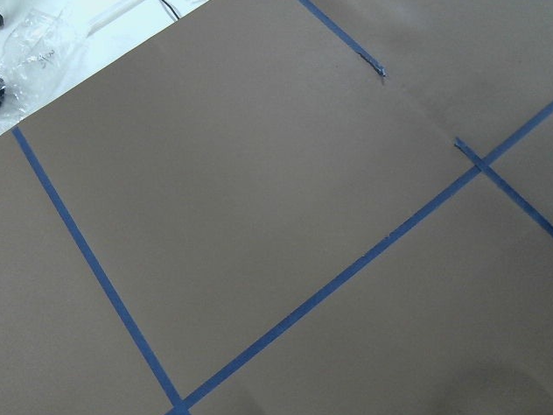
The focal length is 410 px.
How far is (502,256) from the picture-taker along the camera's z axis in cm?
41.2

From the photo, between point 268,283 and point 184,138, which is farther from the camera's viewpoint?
point 184,138

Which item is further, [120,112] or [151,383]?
[120,112]

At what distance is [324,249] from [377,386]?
0.140 m

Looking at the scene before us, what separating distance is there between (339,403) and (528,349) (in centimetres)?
18.6

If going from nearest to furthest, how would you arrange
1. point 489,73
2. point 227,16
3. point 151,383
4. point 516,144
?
point 151,383 → point 516,144 → point 489,73 → point 227,16

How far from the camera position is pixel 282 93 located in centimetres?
49.8

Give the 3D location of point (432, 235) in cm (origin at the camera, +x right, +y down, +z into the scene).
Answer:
(16.3, 2.9, 42.5)

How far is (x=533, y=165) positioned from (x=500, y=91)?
0.318 feet

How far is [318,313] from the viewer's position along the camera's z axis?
40.8 centimetres

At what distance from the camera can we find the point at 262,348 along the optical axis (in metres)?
0.402

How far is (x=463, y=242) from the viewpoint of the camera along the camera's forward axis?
1.377 feet

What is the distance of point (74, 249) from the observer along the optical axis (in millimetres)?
452

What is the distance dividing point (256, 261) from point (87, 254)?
0.620 ft

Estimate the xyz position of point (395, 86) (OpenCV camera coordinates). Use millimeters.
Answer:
(142, -145, 489)

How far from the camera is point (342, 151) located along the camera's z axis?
46.6cm

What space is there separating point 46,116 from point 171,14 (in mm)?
292

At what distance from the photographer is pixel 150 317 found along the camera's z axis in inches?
16.56

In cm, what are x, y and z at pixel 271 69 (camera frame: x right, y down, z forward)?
(-0.6, -17.2, 51.1)

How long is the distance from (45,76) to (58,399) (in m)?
0.491

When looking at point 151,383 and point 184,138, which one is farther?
point 184,138

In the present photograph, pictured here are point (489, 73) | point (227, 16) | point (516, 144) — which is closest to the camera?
point (516, 144)

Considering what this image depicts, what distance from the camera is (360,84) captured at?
49.3 cm
